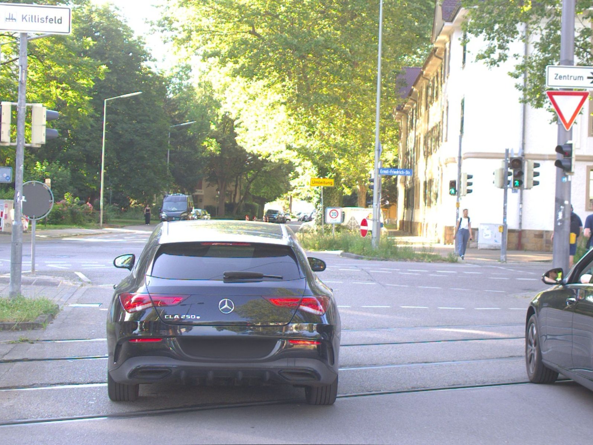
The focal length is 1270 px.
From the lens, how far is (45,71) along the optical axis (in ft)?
189

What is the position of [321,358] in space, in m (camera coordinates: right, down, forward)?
(0.18, 0.94, 8.91)

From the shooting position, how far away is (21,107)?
193 feet

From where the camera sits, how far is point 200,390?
9193 millimetres

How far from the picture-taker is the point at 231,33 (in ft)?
196

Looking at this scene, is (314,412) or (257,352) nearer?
(257,352)

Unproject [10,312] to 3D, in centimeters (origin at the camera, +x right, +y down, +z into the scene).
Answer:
(-342, 107, 1517)

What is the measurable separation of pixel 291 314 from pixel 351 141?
47189mm

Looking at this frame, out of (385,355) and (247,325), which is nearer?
(247,325)

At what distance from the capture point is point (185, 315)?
8751 millimetres

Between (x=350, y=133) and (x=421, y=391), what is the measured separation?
4760 cm

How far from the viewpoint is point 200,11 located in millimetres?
62751

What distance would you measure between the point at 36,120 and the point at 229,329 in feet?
169

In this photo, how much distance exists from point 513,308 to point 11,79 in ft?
139

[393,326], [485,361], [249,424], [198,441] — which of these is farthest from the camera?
[393,326]

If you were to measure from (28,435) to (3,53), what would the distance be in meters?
49.8

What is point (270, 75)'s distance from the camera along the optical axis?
56607 millimetres

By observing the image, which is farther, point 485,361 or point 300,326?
point 485,361

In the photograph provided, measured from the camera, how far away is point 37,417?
9141 mm

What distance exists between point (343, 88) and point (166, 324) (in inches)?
1846

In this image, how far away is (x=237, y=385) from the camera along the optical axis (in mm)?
9117

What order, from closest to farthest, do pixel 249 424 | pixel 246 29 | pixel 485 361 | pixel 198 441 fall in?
1. pixel 198 441
2. pixel 249 424
3. pixel 485 361
4. pixel 246 29

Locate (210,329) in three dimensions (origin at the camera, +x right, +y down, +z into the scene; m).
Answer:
(-0.59, 0.73, 8.66)
